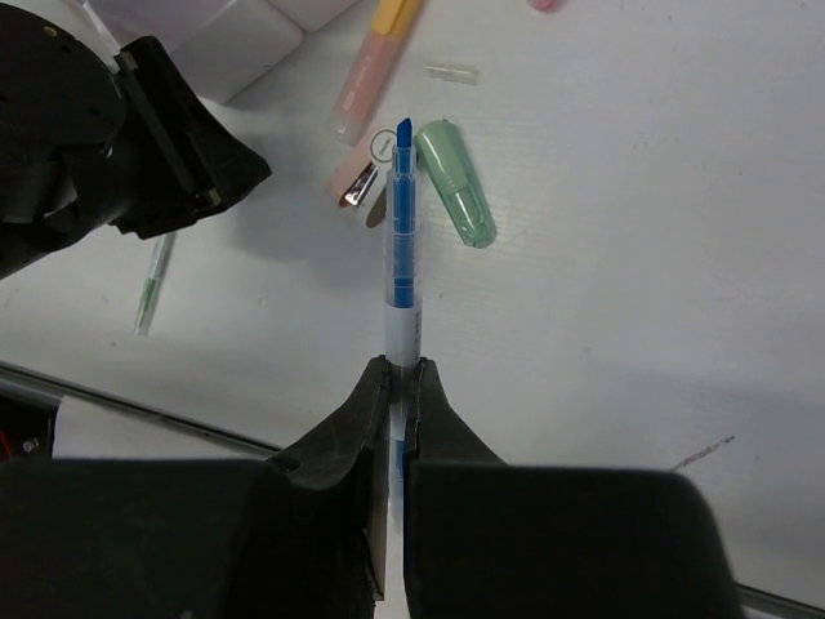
the green cap near 458,200 longest dimension (centimetres)	8.7
estimated width of the green cap near 458,200 (centimetres)	2.7
the blue highlighter pen near 404,245 → the green cap near 458,200 length (centimetres)	21.1
nearer of the blue highlighter pen near 404,245 and the green cap near 458,200	blue highlighter pen
